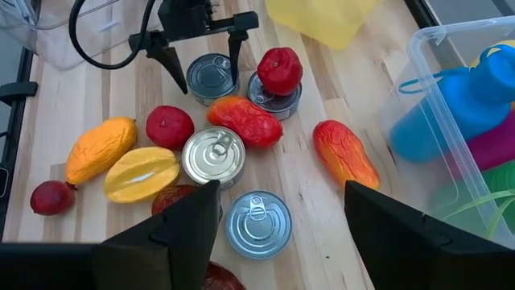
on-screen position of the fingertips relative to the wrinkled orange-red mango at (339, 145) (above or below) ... Below
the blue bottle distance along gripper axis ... 166 mm
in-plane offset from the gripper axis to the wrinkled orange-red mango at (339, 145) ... Right 98 mm / down 66 mm
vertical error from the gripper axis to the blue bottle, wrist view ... Up 20 mm
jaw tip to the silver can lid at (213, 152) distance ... 266 mm
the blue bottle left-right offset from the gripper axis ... Right 207 mm
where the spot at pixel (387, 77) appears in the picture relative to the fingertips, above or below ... Above
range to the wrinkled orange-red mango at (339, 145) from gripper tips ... 263 mm
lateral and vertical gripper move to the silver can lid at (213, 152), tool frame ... Left 74 mm / down 80 mm
